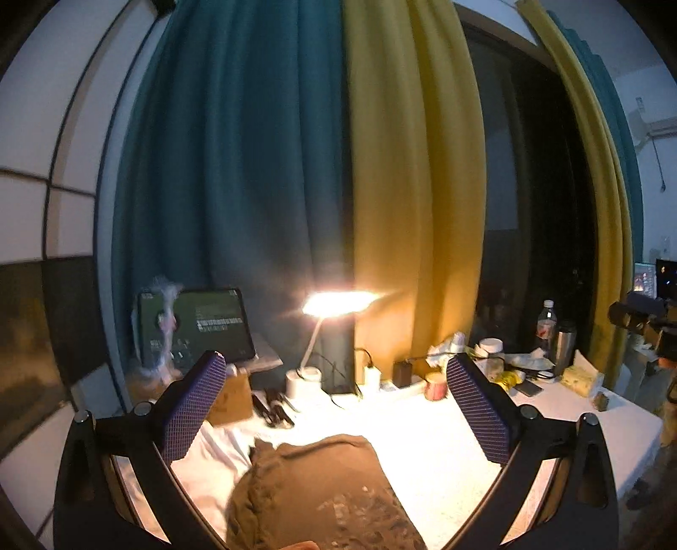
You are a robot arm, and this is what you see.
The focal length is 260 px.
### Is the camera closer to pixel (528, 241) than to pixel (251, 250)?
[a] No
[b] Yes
a

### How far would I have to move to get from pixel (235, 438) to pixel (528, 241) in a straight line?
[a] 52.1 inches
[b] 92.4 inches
a

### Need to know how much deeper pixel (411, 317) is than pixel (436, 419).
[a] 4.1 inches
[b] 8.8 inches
a

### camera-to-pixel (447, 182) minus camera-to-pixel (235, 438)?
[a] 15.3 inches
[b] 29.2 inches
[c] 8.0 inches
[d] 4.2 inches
c

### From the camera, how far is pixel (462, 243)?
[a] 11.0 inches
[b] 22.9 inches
b

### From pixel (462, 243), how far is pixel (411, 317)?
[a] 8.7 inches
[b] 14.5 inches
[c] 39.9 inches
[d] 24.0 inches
a

